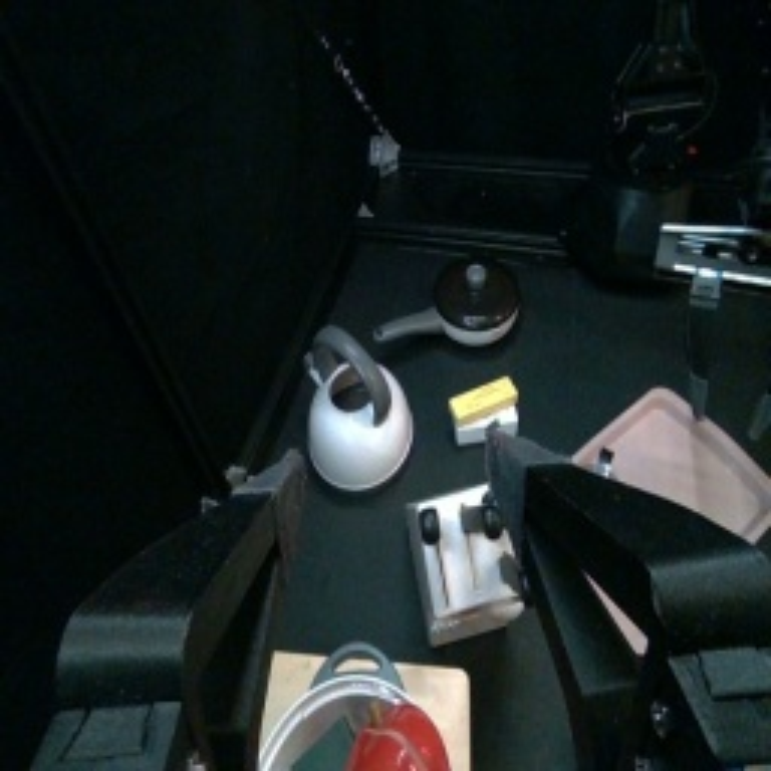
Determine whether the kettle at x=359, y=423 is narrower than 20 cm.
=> Yes
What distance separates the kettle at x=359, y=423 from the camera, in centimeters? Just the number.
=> 49.3
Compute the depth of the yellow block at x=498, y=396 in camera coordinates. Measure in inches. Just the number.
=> 20.7
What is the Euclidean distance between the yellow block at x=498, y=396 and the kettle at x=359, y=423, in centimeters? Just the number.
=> 15.9
